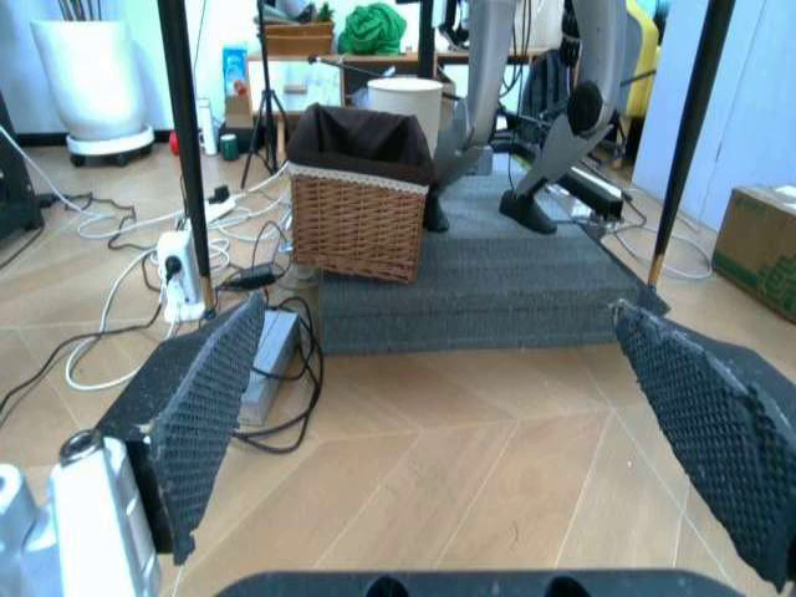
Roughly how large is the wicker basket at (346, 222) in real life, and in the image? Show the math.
Actual size ≈ 28.8 cm
Edges: (293, 215), (420, 233)
Size in the image = √((420 − 293)² + (233 − 215)²) = 128 px
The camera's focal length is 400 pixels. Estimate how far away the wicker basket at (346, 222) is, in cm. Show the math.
Distance = focal length × actual size / size in the image = 400 × 28.8 / 128 = 90.0 cm
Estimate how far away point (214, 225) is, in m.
1.515
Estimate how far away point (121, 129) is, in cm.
202.8
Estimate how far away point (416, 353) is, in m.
0.972
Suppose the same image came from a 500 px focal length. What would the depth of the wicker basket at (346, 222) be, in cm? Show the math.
Distance = focal length × actual size / size in the image = 500 × 28.8 / 128 = 112.5 cm
